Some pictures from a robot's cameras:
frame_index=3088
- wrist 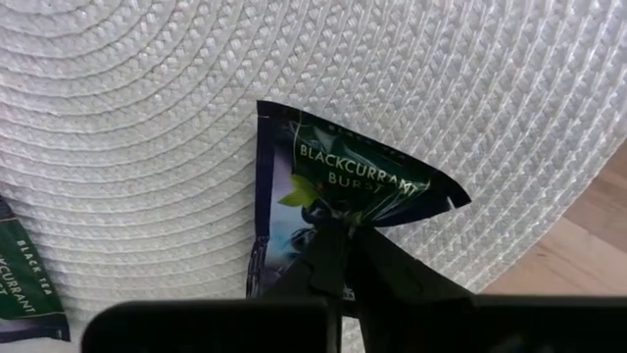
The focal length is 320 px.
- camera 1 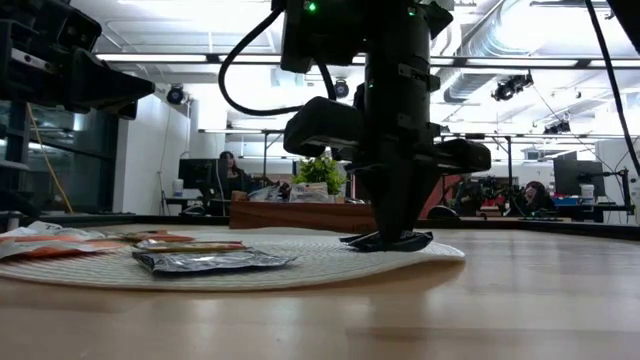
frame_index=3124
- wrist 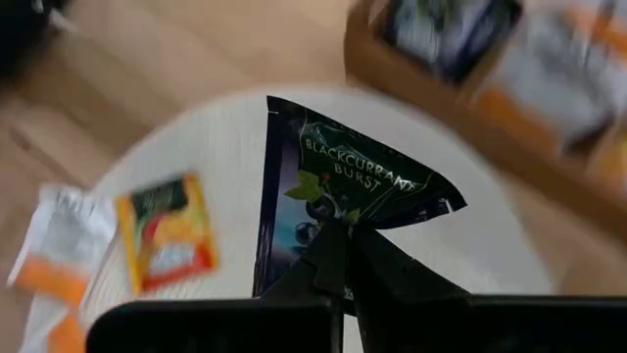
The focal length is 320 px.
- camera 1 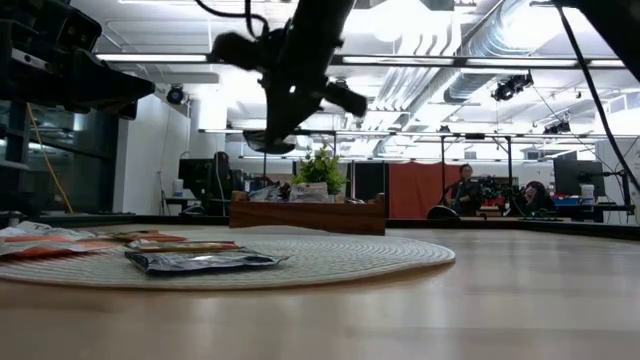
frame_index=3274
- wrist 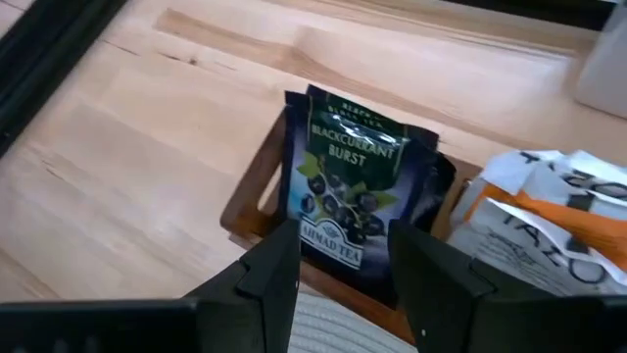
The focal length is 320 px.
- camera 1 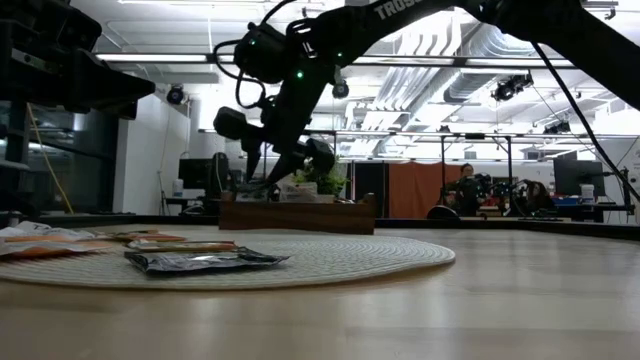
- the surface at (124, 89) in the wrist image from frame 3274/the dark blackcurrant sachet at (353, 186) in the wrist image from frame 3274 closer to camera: the dark blackcurrant sachet at (353, 186) in the wrist image from frame 3274
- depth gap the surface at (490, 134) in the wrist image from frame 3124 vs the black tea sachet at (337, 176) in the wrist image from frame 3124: 100 millimetres
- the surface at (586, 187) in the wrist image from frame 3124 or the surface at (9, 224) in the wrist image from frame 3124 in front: the surface at (586, 187) in the wrist image from frame 3124
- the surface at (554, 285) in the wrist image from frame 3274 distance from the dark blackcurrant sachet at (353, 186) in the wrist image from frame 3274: 79 millimetres
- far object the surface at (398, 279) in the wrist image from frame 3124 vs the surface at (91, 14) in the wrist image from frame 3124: the surface at (91, 14) in the wrist image from frame 3124
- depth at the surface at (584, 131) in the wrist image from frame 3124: 182 millimetres
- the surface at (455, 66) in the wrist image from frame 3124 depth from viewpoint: 194 millimetres
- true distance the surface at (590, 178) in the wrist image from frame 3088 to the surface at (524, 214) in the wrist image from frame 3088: 20 millimetres
